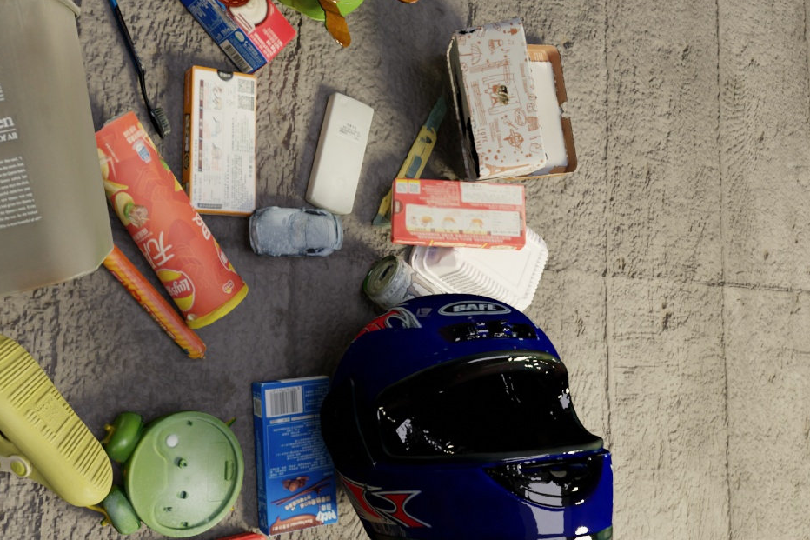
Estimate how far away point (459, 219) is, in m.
0.910
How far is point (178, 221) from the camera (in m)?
0.748
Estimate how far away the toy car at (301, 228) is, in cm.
86.2
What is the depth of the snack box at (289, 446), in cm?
85.3
